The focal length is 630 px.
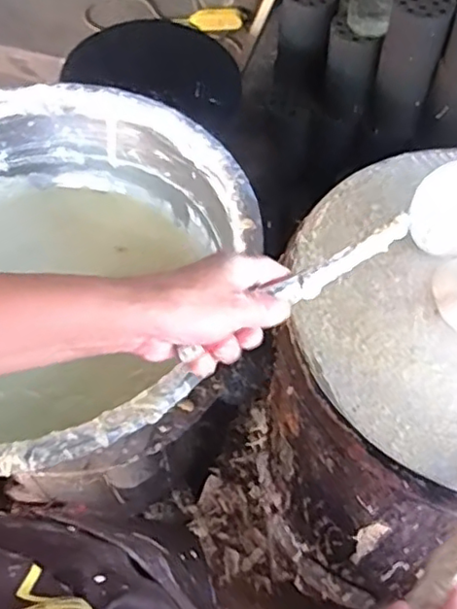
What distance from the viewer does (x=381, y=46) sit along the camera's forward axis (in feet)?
3.491

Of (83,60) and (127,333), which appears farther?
(83,60)

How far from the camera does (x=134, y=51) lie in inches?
43.58

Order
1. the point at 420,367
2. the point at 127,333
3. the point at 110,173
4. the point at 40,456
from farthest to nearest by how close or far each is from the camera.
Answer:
1. the point at 110,173
2. the point at 40,456
3. the point at 420,367
4. the point at 127,333

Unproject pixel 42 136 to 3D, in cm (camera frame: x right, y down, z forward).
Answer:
(-29.1, -26.3, 98.4)

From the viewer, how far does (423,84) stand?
3.511 ft

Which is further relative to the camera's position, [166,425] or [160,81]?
[160,81]

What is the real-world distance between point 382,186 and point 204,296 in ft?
1.137

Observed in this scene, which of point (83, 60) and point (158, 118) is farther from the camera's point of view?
point (83, 60)

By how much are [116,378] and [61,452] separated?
253 millimetres

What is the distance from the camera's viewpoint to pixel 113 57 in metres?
1.108

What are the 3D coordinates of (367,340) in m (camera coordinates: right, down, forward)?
(0.121, 0.031, 0.546)

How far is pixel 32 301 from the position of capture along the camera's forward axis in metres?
0.339

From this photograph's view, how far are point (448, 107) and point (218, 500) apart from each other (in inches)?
32.17

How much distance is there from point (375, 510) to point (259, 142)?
0.931 metres

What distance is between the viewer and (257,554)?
1.110 m

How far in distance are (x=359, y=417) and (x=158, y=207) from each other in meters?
0.595

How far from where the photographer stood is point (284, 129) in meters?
1.292

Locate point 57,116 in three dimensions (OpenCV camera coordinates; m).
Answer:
(-0.258, -0.285, 0.949)

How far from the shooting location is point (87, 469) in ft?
2.685

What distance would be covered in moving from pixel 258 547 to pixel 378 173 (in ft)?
2.413

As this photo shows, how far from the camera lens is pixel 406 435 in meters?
0.503

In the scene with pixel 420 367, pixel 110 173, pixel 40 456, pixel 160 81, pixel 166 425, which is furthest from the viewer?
pixel 160 81
